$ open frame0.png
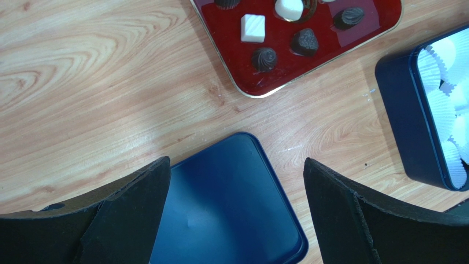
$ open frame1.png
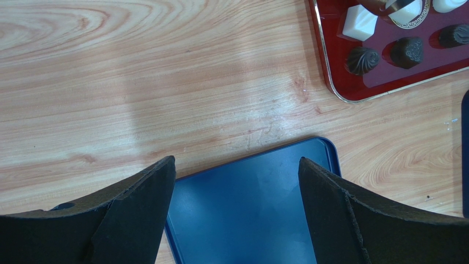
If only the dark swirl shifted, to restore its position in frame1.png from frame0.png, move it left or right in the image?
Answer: Right
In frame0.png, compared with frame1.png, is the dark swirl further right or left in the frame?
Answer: Left
